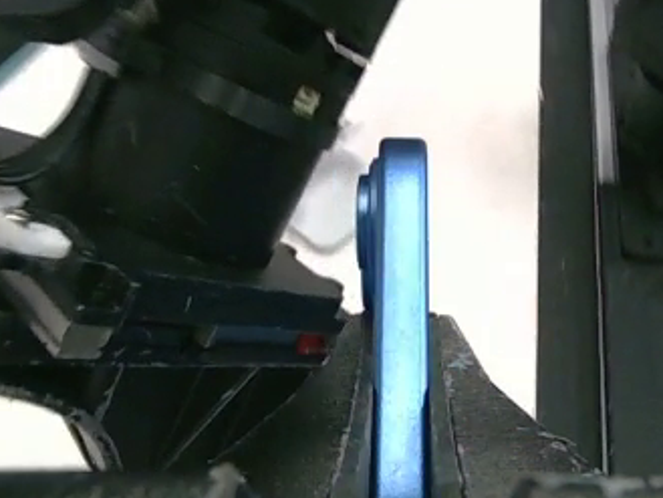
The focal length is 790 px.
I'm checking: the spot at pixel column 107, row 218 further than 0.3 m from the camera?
No
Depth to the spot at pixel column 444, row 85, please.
Roughly 0.559 m
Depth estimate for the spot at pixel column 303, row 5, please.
Roughly 0.160 m
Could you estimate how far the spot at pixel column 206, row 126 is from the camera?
Roughly 0.166 m
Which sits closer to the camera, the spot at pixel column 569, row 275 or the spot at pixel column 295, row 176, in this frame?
The spot at pixel column 295, row 176
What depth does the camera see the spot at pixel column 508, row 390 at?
Roughly 0.425 m
